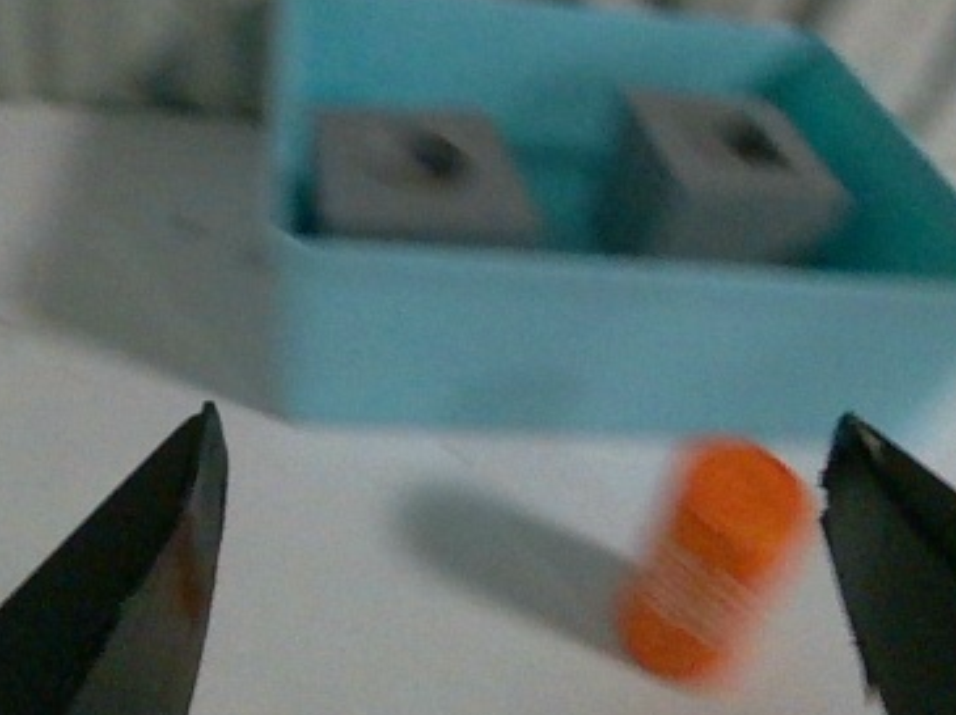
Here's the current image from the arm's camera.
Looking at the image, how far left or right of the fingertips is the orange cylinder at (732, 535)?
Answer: 9.0 centimeters to the right
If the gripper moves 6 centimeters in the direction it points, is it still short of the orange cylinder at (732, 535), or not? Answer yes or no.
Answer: yes
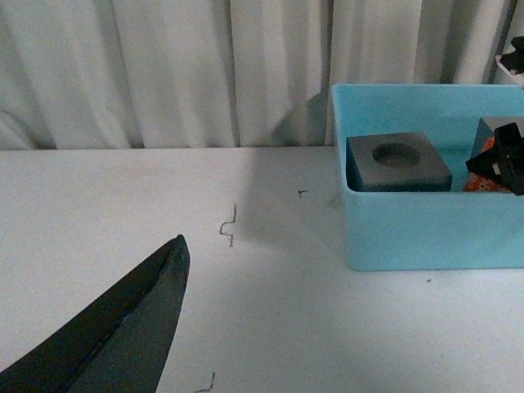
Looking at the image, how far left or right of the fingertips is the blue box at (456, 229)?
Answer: 11.6 centimeters to the right
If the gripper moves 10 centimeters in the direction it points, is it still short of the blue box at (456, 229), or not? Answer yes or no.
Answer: yes
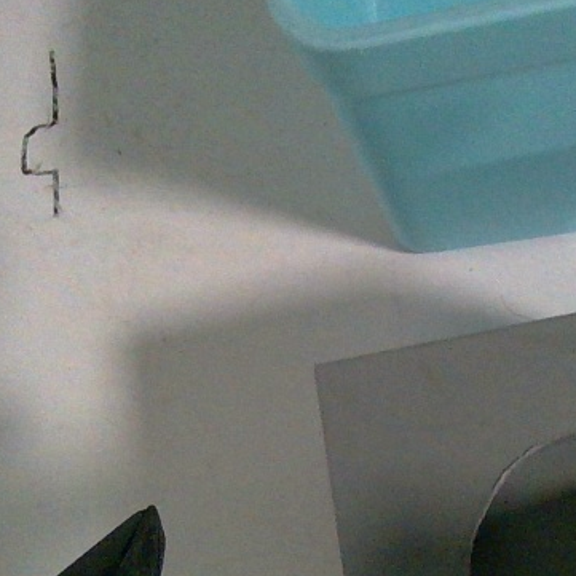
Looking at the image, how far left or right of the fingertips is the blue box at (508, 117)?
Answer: 2.1 centimeters to the right
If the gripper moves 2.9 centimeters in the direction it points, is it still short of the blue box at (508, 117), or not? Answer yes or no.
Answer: yes
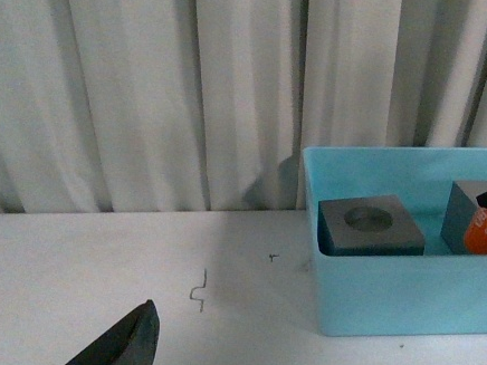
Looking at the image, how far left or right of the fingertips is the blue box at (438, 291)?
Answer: 12.4 centimeters to the right
